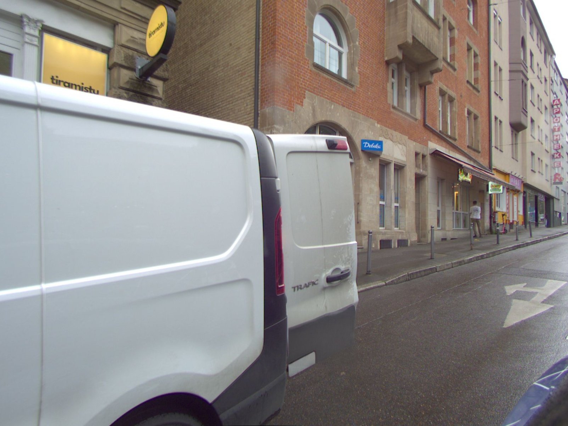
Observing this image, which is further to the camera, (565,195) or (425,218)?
(565,195)

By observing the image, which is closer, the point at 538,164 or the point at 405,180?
the point at 405,180

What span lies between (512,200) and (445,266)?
64.3 feet

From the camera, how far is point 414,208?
14.1 m

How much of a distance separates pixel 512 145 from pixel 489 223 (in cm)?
788

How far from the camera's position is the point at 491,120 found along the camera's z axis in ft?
72.5

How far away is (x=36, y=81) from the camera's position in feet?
3.62

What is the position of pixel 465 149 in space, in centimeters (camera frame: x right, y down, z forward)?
(910, -306, 1835)

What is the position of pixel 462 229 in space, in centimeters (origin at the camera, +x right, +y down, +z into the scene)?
(871, 76, 1792)

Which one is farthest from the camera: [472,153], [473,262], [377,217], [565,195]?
[565,195]

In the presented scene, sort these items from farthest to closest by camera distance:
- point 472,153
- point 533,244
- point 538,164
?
point 538,164, point 472,153, point 533,244

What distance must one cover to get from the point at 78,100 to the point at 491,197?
79.9 feet

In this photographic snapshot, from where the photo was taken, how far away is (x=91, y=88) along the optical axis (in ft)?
4.26

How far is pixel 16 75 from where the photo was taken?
1.06m

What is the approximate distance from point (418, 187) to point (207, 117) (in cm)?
1534

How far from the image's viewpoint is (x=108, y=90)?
48.3 inches

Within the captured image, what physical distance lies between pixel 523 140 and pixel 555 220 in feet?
51.4

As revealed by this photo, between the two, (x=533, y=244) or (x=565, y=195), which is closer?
(x=533, y=244)

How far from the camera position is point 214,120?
5.78 feet

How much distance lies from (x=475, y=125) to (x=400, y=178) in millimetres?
9510

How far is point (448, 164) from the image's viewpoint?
55.3 ft

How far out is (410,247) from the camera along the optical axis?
12.6 metres

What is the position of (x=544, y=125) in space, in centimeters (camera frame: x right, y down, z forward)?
(2335, -761, 3323)
